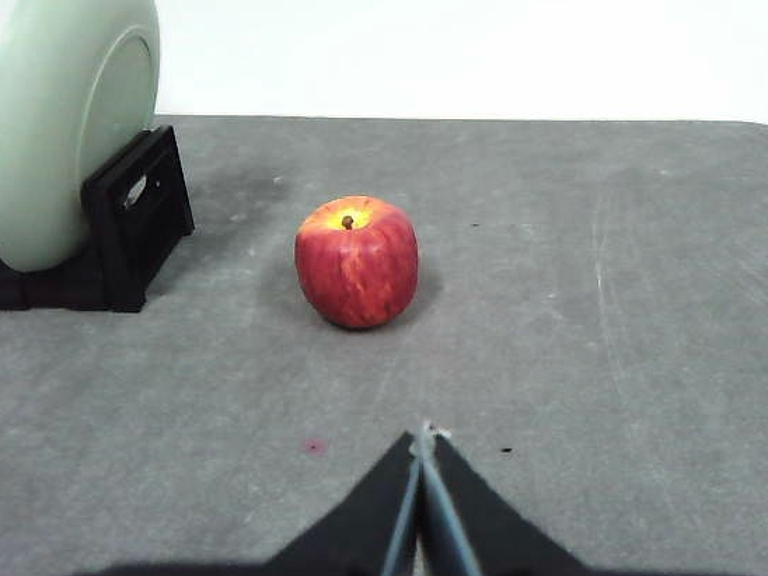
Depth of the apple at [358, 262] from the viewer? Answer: 33.4 cm
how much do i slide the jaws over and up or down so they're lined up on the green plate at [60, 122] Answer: left 17.9 cm and up 5.2 cm
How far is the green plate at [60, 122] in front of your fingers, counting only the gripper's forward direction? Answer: 20.9 cm
